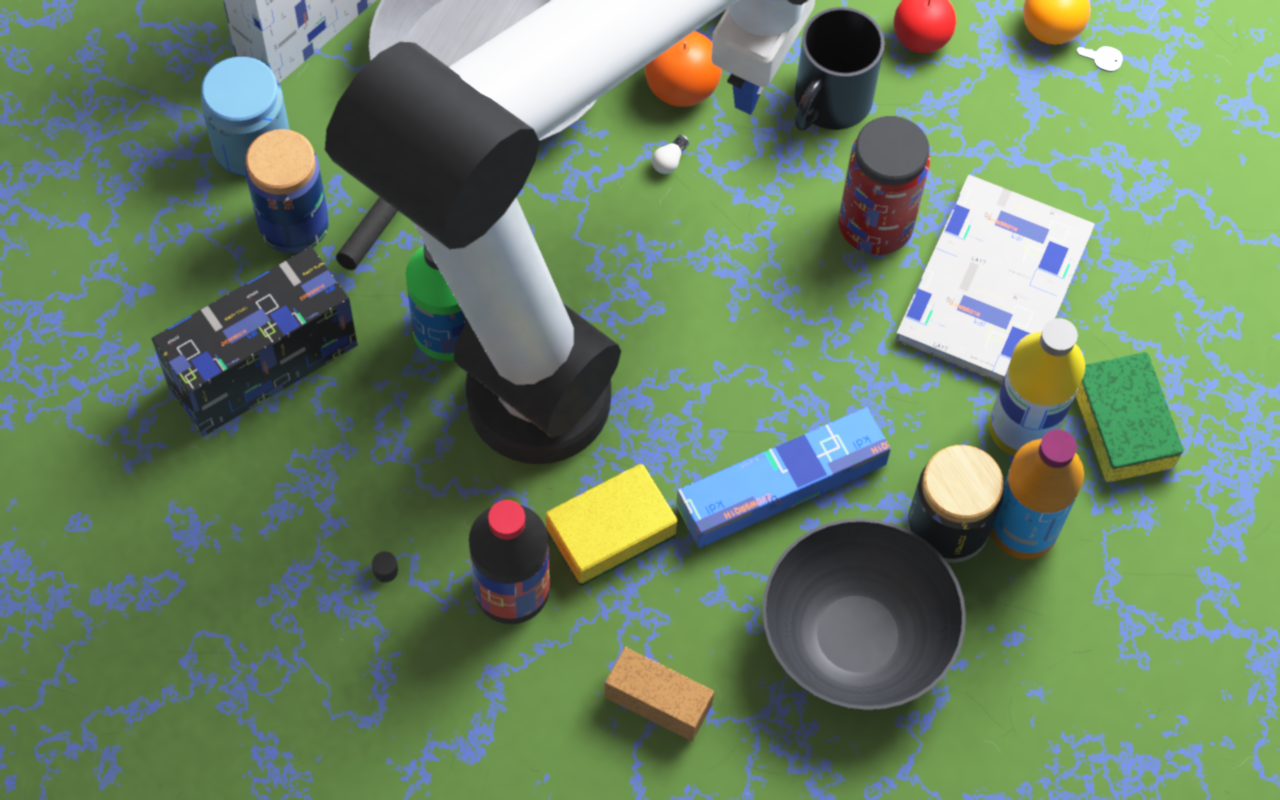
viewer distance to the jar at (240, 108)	2.28 meters
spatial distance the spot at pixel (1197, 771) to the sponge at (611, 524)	0.55 meters
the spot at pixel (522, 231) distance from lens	1.86 meters
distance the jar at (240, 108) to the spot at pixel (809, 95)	0.53 meters
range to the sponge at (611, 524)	2.18 meters
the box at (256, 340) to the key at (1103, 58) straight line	0.89 meters
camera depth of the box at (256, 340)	2.18 meters
